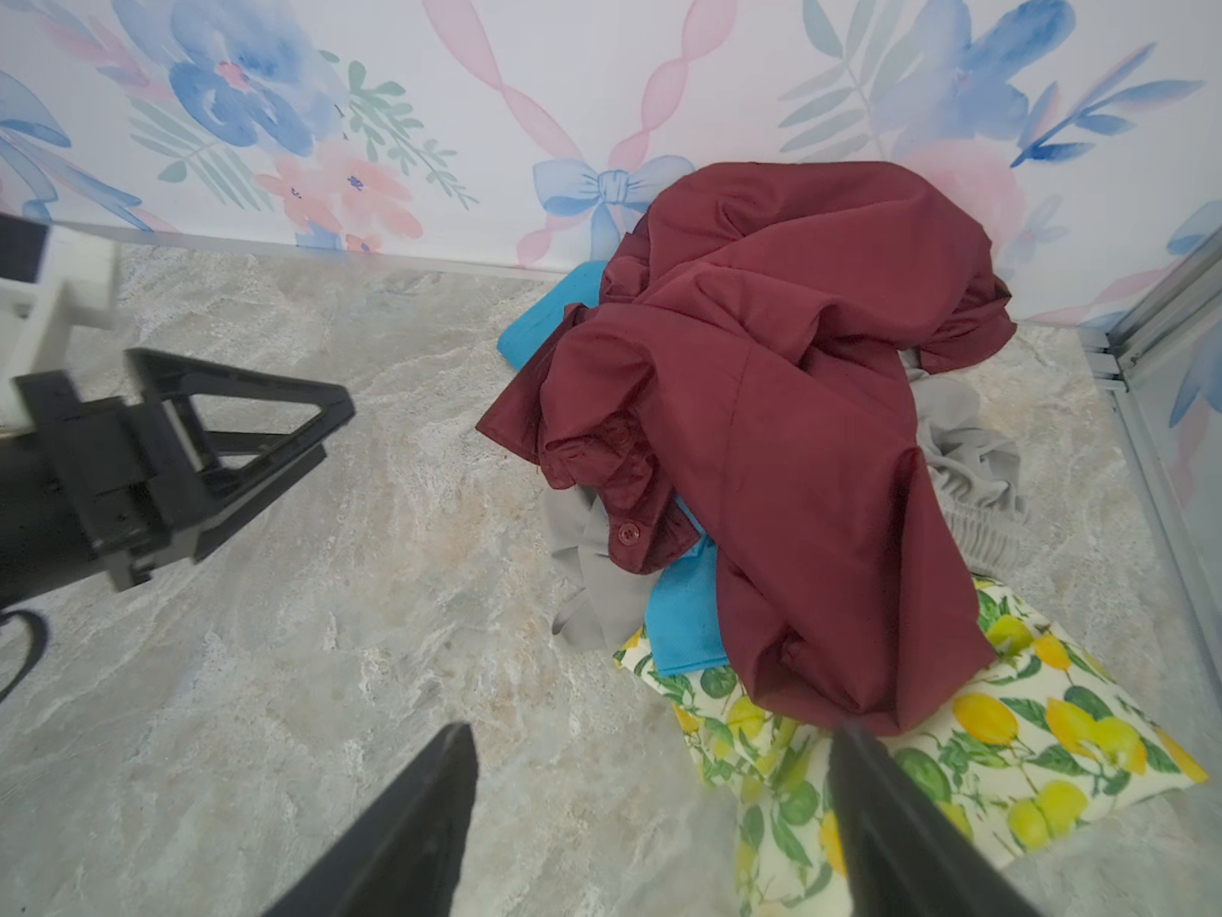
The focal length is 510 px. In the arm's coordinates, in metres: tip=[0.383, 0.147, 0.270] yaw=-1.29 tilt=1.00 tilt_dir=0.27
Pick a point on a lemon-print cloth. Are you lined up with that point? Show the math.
Lemon-print cloth: at (1039, 753)
Going straight down, the gripper lands at: (639, 773)
Error right in the image ≈ 0.164 m
Error up in the image ≈ 0.004 m
Image right, in the arm's axes = (cos(yaw), sin(yaw)) = (cos(-1.29), sin(-1.29)) = (0.277, -0.961)
Image up, in the arm's axes = (-sin(yaw), cos(yaw)) = (0.961, 0.277)
Move = error right × image right + error up × image up = 0.164 × (0.277, -0.961) + 0.004 × (0.961, 0.277) = (0.049, -0.156) m
Target = tip + move = (0.383, 0.147) + (0.049, -0.156) = (0.432, -0.009) m
Length of the move = √(0.049² + (-0.156)²) = 0.164 m
Lined up (within 0.02 m)? 0.164 ≥ 0.02, so no
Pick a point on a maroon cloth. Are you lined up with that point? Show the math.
Maroon cloth: at (723, 390)
Going straight down, the gripper lands at: (639, 773)
Error right in the image ≈ 0.041 m
Error up in the image ≈ 0.156 m
Image right, in the arm's axes = (cos(yaw), sin(yaw)) = (cos(-1.29), sin(-1.29)) = (0.277, -0.961)
Image up, in the arm's axes = (-sin(yaw), cos(yaw)) = (0.961, 0.277)
Move = error right × image right + error up × image up = 0.041 × (0.277, -0.961) + 0.156 × (0.961, 0.277) = (0.161, 0.004) m
Target = tip + move = (0.383, 0.147) + (0.161, 0.004) = (0.544, 0.151) m
Length of the move = √(0.161² + 0.004²) = 0.161 m
Lined up (within 0.02 m)? 0.161 ≥ 0.02, so no
